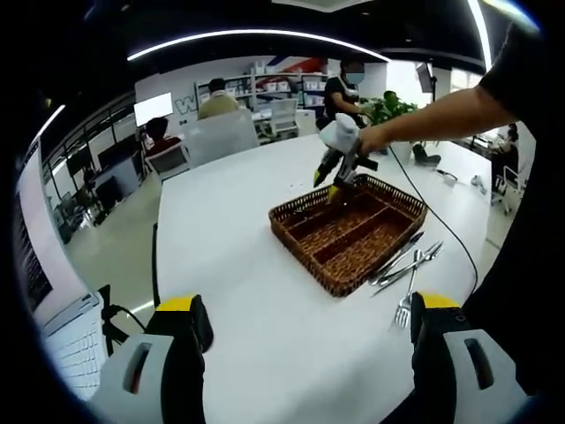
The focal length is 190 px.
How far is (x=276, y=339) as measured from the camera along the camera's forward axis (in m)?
0.241

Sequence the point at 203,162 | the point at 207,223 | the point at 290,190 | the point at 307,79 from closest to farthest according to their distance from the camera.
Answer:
the point at 207,223 < the point at 290,190 < the point at 203,162 < the point at 307,79

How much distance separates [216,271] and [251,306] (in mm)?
115

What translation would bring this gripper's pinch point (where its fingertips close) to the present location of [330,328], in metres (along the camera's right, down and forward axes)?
(0.051, 0.122, 0.129)

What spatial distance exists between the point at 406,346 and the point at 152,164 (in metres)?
2.113

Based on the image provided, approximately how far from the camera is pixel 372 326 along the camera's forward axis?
0.808 ft

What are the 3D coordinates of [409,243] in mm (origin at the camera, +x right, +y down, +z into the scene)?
(256, 59, 382)

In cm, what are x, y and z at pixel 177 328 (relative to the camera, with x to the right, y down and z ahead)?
(-5.8, 5.2, 6.3)

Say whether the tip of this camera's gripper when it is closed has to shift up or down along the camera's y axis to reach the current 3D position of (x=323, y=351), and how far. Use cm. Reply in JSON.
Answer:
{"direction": "down", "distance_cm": 14.5}

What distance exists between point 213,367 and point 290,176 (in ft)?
2.080

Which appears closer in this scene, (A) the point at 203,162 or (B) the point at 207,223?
(B) the point at 207,223

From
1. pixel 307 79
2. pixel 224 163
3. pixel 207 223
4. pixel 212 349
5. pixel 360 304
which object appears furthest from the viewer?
pixel 307 79

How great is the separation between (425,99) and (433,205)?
5.215m

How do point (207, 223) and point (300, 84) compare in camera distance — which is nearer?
point (207, 223)

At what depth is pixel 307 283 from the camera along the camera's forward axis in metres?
0.325

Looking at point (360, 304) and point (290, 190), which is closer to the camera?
point (360, 304)

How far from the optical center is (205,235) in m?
0.441

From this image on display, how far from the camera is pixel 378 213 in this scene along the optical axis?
16.57 inches

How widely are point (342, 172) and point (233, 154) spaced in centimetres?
86.4

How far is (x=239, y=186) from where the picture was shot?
2.125ft

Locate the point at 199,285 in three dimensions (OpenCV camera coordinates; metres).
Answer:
(-0.202, 0.136, 0.318)

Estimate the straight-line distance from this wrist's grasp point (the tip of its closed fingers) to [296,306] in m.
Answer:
0.191

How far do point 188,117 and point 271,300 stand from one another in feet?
17.763

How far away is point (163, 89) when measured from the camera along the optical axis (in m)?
3.008

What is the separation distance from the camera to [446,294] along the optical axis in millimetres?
261

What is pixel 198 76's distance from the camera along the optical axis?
3.287 m

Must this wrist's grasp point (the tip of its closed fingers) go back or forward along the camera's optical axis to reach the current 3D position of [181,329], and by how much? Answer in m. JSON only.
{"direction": "back", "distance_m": 0.062}
